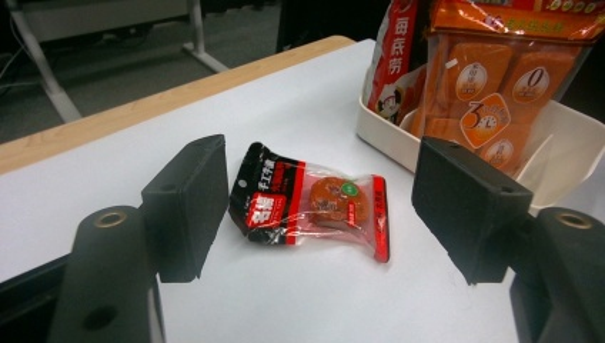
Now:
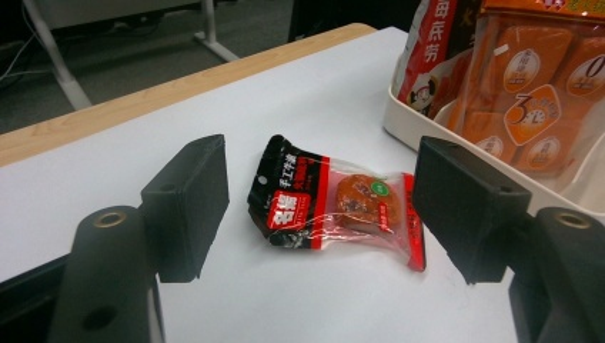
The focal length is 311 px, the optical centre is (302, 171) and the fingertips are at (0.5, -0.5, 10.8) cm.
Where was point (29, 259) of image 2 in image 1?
[25, 261]
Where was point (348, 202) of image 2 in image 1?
[320, 201]
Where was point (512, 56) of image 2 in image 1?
[462, 69]
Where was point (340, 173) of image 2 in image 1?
[314, 176]
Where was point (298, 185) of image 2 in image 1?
[276, 187]
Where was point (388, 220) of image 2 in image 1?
[356, 217]
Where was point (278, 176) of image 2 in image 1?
[257, 180]
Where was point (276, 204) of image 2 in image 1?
[254, 205]
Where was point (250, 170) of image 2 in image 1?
[232, 175]
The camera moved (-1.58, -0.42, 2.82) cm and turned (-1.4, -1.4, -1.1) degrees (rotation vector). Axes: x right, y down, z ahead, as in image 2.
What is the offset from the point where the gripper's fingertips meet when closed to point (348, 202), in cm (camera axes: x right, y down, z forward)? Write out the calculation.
Same point in image 1: (320, 201)
Lens distortion: small
Without the rotation = (320, 201) rotated by (1.4, 1.4, 1.1) degrees = (327, 194)
Disparity in x = 327 - 348 = -21 px
Pixels from centre = 327 - 302 = 25 px
Depth = (focal length · move right - pixels from centre · move ahead) / disparity = (311 · (-1.58) - 25 · 2.82) / (-21) = (-491.38 - 70.5) / (-21) = -561.88 / (-21) = 26.8 cm
Right of the camera = (x - centre x) · depth / focal length = (348 - 302) · 26.8 / 311 = 4.0 cm
Down from the camera = (y - centre y) · depth / focal length = (202 - 171) · 26.8 / 311 = 2.7 cm
Offset = (right, down, depth) - fingertips = (4.0, 2.7, 26.8) - (0.5, -0.5, 10.8) = (3.5, 3.2, 16.0) cm
Between the fingers? no
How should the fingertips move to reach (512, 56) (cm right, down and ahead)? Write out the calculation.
Same point in image 1: (462, 69)
Lens distortion: small
Without the rotation = (462, 69) rotated by (1.4, 1.4, 1.1) degrees = (475, 62)
Disparity in x = 475 - 512 = -37 px
Pixels from centre = 475 - 302 = 173 px
Depth = (focal length · move right - pixels from centre · move ahead) / disparity = (311 · (-1.58) - 173 · 2.82) / (-37) = (-491.38 - 487.86) / (-37) = -979.24 / (-37) = 26.5 cm
Right of the camera ≈ 18.2 cm
Down from the camera ≈ -9.9 cm
Offset = (right, down, depth) - fingertips = (18.2, -9.9, 26.5) - (0.5, -0.5, 10.8) = (17.7, -9.4, 15.7) cm
Between the fingers? no
